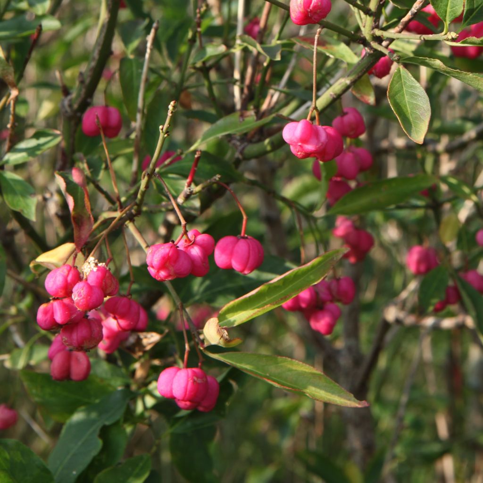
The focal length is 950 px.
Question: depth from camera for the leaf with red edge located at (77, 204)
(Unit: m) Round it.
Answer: Seen from the camera, the leaf with red edge located at (77, 204) lies at a depth of 0.26 metres.

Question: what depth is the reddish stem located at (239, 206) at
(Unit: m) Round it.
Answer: Relative to the camera, the reddish stem located at (239, 206) sits at a depth of 0.28 metres.

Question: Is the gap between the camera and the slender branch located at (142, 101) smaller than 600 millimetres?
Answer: yes

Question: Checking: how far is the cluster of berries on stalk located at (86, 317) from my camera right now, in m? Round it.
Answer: From the lens, the cluster of berries on stalk located at (86, 317) is about 0.27 metres away.

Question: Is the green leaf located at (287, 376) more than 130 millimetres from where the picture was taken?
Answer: yes

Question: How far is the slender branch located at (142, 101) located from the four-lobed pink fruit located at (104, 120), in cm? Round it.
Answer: The actual distance between the slender branch located at (142, 101) and the four-lobed pink fruit located at (104, 120) is close to 3 centimetres.

